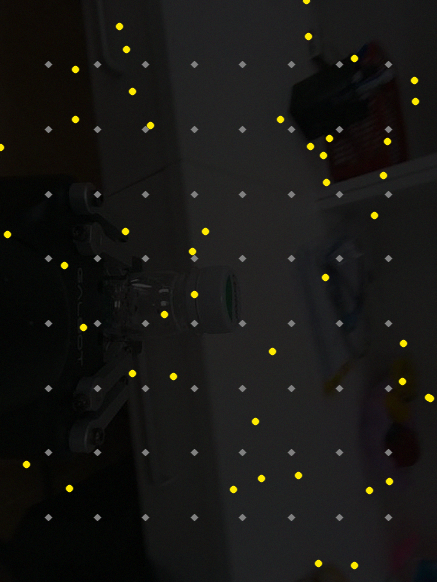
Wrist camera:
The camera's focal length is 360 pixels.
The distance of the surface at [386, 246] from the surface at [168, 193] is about 562 mm.
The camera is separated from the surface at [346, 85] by 514 mm.
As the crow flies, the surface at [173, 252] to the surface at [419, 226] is 579 mm.
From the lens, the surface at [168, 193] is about 390 mm away.
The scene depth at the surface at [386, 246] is 763 mm.
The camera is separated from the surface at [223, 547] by 368 mm.
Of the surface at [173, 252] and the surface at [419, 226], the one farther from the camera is the surface at [419, 226].
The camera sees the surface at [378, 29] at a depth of 750 mm.
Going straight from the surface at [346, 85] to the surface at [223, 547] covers 613 mm.
